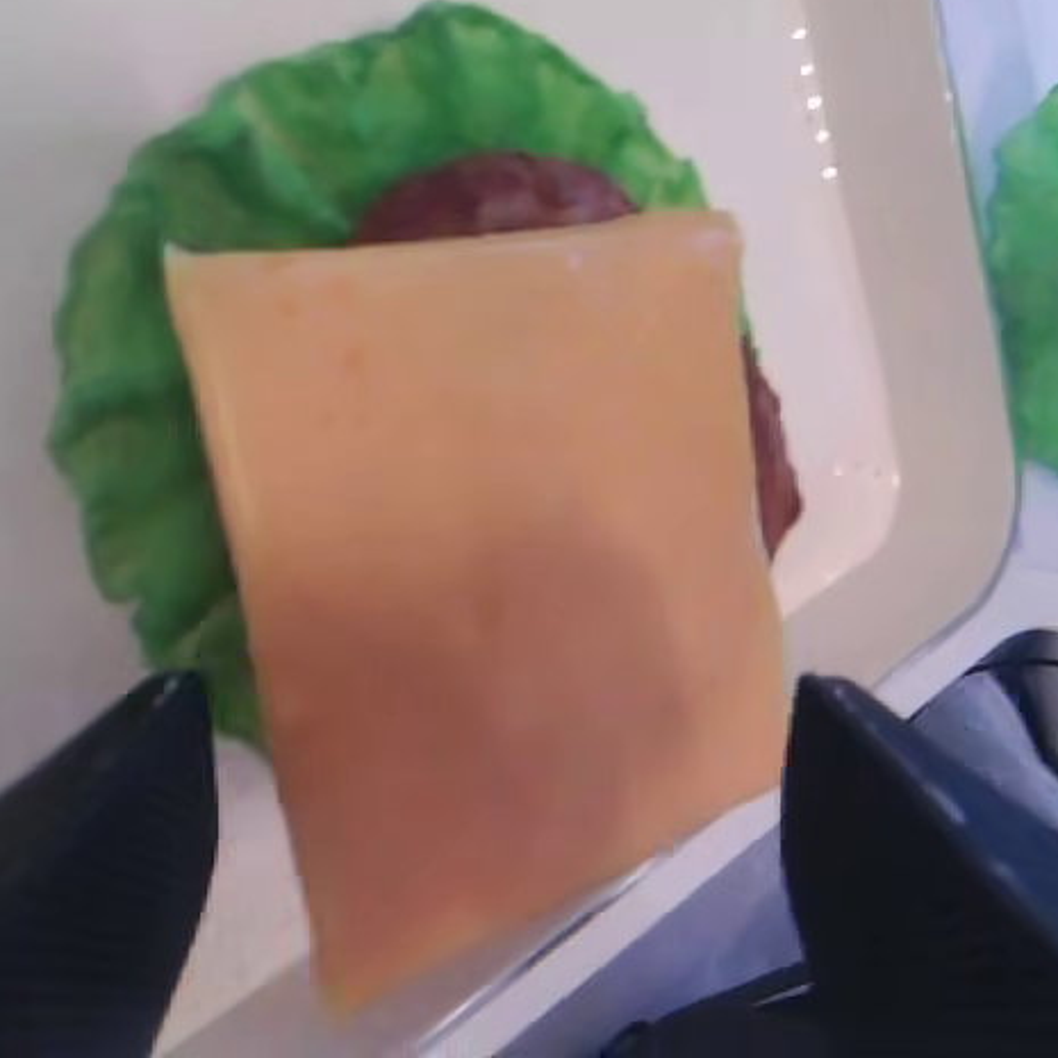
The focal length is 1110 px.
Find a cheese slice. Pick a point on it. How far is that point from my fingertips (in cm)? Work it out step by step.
Where the fingertips would meet: pixel (503, 718), depth ≈ 12.1 cm
Cheese slice: pixel (478, 442), depth ≈ 13.6 cm
Ahead = object depth − fingertip depth = 13.6 − 12.1 = 1.5 cm
Right of the fingertips ≈ -0.3 cm
Down from the fingertips ≈ -3.0 cm
Total distance = √(ahead² + right² + down²) = √(1.5² + (-0.3)² + (-3.0)²) = 3.4 cm
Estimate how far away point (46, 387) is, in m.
0.156
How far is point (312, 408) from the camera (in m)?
0.124
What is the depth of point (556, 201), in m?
0.150
